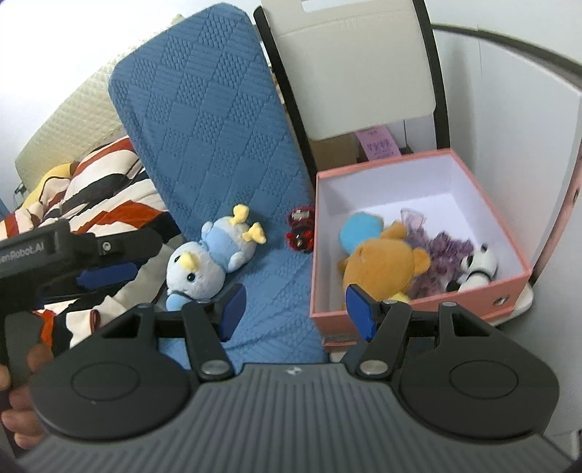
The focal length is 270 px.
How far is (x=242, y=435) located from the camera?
40mm

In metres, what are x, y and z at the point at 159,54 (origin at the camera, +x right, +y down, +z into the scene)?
(-0.257, -0.351, 0.364)

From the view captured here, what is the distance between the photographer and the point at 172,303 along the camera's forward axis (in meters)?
0.459

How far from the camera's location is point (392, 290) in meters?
0.345

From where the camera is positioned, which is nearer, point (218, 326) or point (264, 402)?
point (264, 402)

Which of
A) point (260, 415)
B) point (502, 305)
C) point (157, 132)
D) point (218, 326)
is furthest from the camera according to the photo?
point (157, 132)

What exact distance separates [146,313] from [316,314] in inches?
10.54

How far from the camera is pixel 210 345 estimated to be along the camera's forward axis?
0.070 metres

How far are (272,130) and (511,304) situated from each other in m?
0.498

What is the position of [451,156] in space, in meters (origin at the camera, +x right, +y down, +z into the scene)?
(0.312, -0.175, 0.463)

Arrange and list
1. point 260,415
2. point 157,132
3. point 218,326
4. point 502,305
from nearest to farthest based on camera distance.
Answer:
1. point 260,415
2. point 218,326
3. point 502,305
4. point 157,132

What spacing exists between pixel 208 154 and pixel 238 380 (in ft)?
1.640

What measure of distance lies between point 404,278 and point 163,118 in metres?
0.506

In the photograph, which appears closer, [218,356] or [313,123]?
[218,356]

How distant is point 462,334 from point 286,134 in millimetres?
465

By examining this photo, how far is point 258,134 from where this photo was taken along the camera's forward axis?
46.8cm

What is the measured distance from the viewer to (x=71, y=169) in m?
0.937

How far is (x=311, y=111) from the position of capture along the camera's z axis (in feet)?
1.701

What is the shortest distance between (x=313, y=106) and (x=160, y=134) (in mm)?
317

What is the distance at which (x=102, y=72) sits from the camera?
74.0cm

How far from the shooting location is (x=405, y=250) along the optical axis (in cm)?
36.5

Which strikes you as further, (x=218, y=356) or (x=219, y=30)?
(x=219, y=30)

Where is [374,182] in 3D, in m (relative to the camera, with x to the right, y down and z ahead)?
(0.160, -0.125, 0.539)
